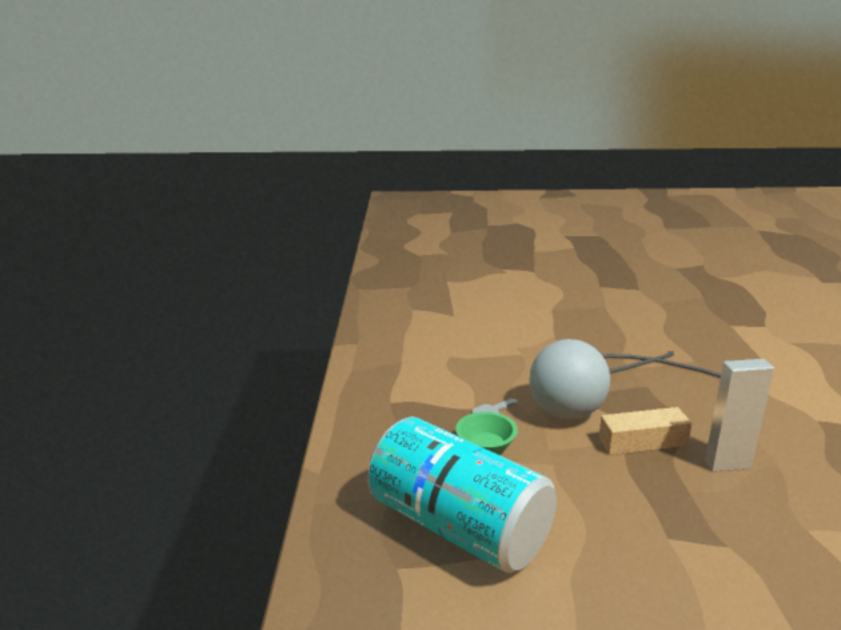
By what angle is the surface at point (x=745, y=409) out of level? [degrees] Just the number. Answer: 90
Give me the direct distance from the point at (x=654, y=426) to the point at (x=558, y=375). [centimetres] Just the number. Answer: 8.8
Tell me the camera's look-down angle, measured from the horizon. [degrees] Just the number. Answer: 25
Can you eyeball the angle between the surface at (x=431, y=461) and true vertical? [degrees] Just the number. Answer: 62
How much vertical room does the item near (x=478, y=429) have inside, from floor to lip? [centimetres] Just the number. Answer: 1.4
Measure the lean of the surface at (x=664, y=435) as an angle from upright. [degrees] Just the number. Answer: 0
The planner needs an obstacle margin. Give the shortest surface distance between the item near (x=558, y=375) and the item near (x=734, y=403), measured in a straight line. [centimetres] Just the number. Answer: 9.0
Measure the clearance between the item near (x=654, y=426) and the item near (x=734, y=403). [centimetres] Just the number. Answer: 2.2
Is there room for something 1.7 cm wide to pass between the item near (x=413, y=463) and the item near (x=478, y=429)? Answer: Yes
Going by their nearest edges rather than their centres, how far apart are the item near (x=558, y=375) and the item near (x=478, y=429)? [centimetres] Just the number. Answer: 3.3
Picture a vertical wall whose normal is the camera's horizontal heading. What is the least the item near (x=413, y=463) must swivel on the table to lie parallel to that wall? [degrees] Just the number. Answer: 41
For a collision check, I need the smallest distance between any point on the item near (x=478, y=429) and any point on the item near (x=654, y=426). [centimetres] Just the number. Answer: 7.3
